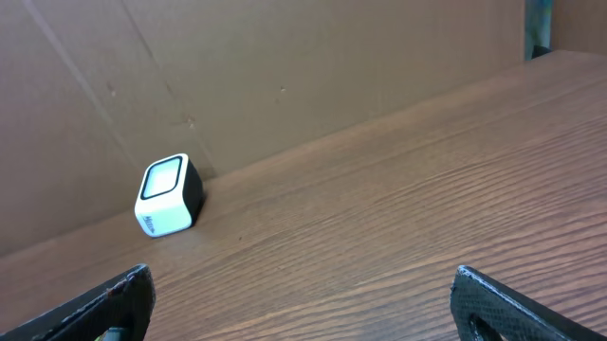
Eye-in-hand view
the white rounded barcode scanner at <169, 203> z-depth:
49 cm
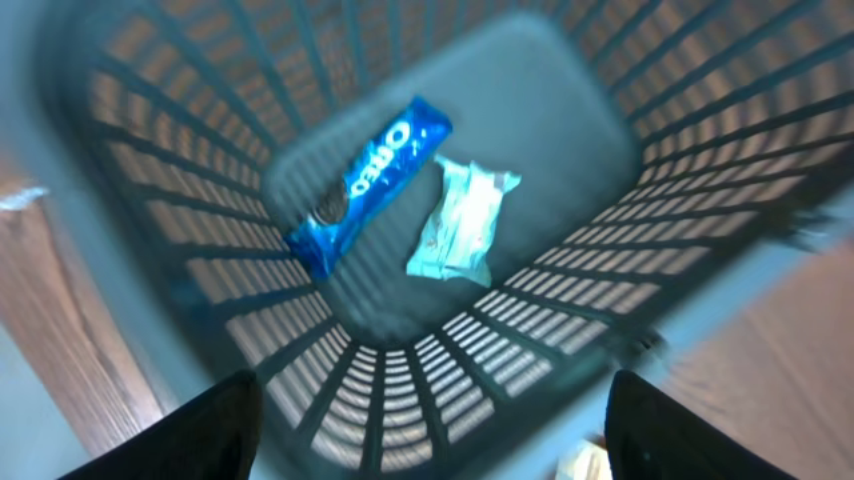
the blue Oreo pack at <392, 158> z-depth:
40 cm
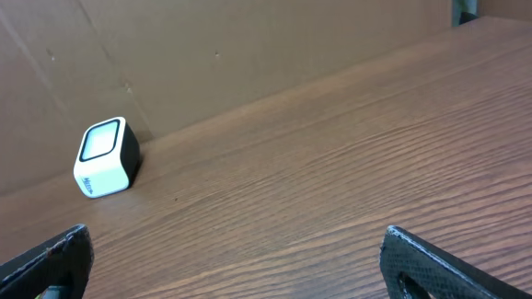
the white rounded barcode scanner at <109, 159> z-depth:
49 cm
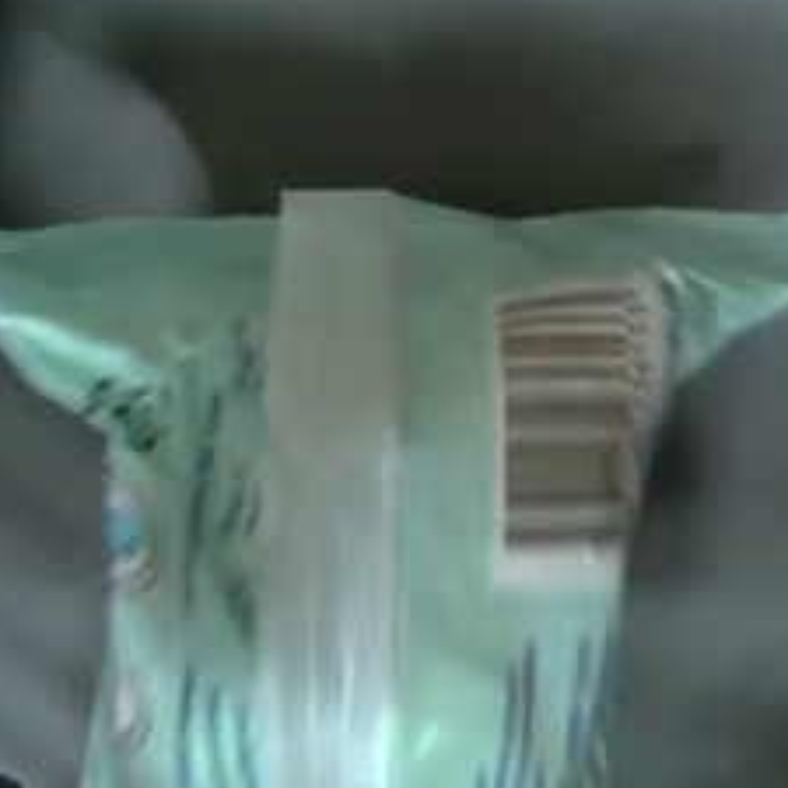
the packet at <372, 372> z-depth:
10 cm
